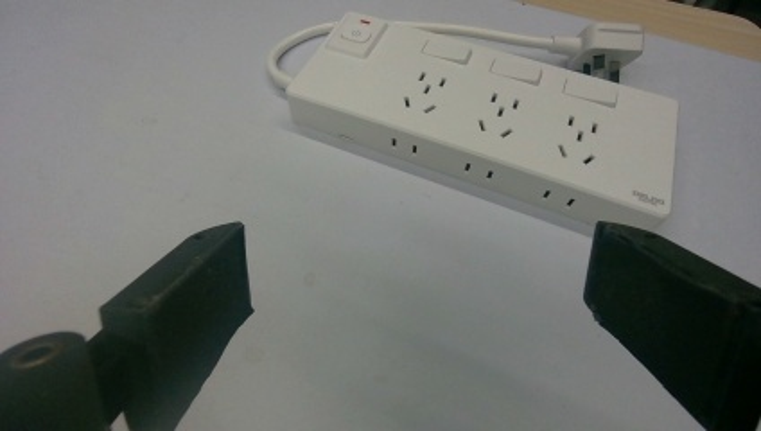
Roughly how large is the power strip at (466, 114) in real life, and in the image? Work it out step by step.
Actual size: about 21.0 cm
Opposite edges: (303, 67), (672, 173)
Size in the image = sqrt((672 - 303)^2 + (173 - 67)^2) = 384 px
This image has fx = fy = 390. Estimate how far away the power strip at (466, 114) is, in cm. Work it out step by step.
Depth = focal length * actual size / size in the image = 390 * 21.0 / 384 = 21.3 cm
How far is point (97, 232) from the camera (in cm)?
20.8
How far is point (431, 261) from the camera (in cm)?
19.9
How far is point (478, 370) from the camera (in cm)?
17.3
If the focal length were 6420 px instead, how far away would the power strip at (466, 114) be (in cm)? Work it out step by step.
Depth = focal length * actual size / size in the image = 6420 * 21.0 / 384 = 351.1 cm
